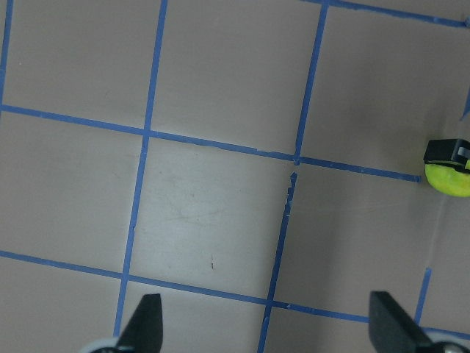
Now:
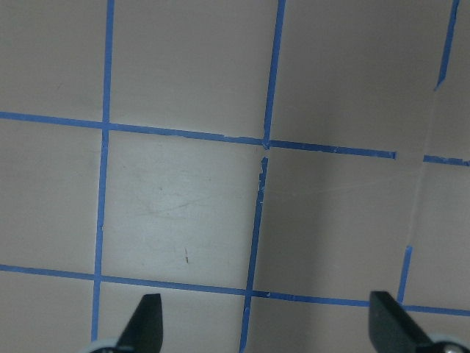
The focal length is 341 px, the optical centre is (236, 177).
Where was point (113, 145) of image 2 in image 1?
[152, 152]
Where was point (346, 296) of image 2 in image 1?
[364, 313]
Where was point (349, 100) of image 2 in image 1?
[378, 124]
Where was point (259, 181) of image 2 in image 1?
[287, 194]
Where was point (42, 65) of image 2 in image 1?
[93, 73]
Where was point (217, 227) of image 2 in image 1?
[244, 236]
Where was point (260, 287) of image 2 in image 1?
[280, 298]
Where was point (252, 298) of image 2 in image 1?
[273, 308]
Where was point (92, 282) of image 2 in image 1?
[119, 280]
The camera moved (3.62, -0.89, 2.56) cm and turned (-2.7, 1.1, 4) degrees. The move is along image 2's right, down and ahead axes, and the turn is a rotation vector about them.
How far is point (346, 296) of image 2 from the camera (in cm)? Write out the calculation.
Match in image 1: (364, 313)
Lens distortion: small
Without the rotation = (364, 313) rotated by (2.7, -1.1, -4) degrees = (363, 285)
Parallax in x = 363 - 346 = 17 px
Pixels from centre = 363 - 236 = 127 px
Depth = (focal length · move right - pixels from centre · move ahead) / parallax = (341 · 3.62 - 127 · 2.56) / 17 = (1234.42 - 325.12) / 17 = 909.3 / 17 = 53.5 cm
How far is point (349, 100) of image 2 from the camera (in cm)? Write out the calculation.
Match in image 1: (378, 124)
Lens distortion: small
Without the rotation = (378, 124) rotated by (2.7, -1.1, -4) degrees = (367, 98)
Parallax in x = 367 - 349 = 18 px
Pixels from centre = 367 - 236 = 131 px
Depth = (focal length · move right - pixels from centre · move ahead) / parallax = (341 · 3.62 - 131 · 2.56) / 18 = (1234.42 - 335.36) / 18 = 899.06 / 18 = 49.9 cm
